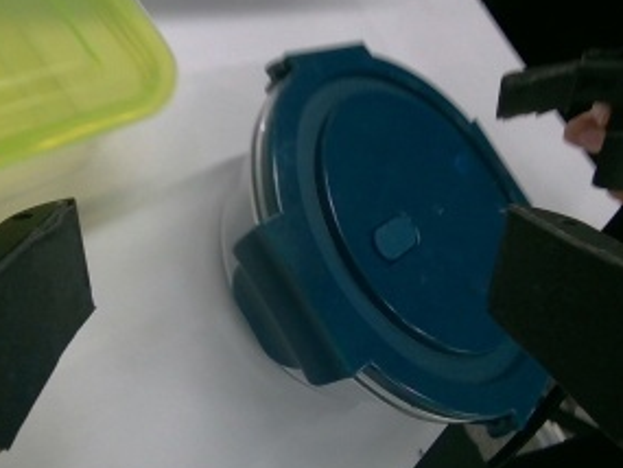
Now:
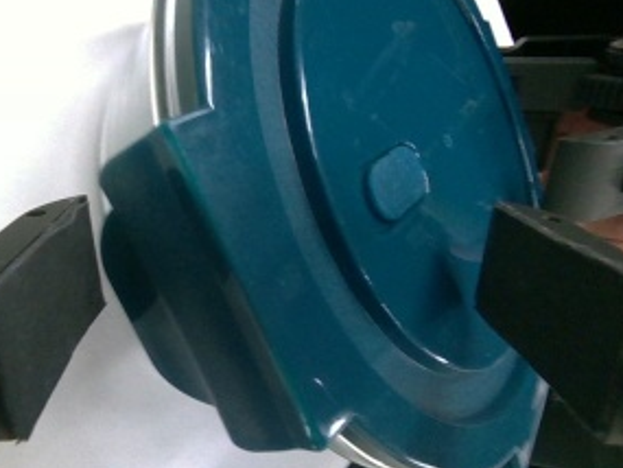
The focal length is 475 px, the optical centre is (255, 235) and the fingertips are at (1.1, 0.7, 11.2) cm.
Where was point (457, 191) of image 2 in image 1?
[444, 240]
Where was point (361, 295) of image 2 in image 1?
[375, 301]
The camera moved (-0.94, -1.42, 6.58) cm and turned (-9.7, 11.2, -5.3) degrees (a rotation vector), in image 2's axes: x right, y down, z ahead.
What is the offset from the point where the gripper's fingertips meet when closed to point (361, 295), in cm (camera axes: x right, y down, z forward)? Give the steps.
Match in image 1: (375, 301)
Lens distortion: small
Without the rotation = (375, 301) rotated by (9.7, -11.2, 5.3) degrees = (276, 225)
Disparity in x = 276 - 361 = -85 px
Pixels from centre = 276 - 255 = 21 px
Depth = (focal length * move right - pixels from centre * move ahead) / disparity = (475 * (-0.94) - 21 * 6.58) / (-85) = (-446.5 - 138.18) / (-85) = -584.68 / (-85) = 6.9 cm
Right of the camera = (x - centre x) * depth / focal length = (361 - 255) * 6.9 / 475 = 1.5 cm
Down from the camera = (y - centre y) * depth / focal length = (295 - 235) * 6.9 / 475 = 0.9 cm
From the fingertips = (right, down, depth) - fingertips = (1.5, 0.9, 6.9) - (1.1, 0.7, 11.2) = (0.4, 0.2, -4.3) cm
If I closed now, would that point be between the fingertips? maybe
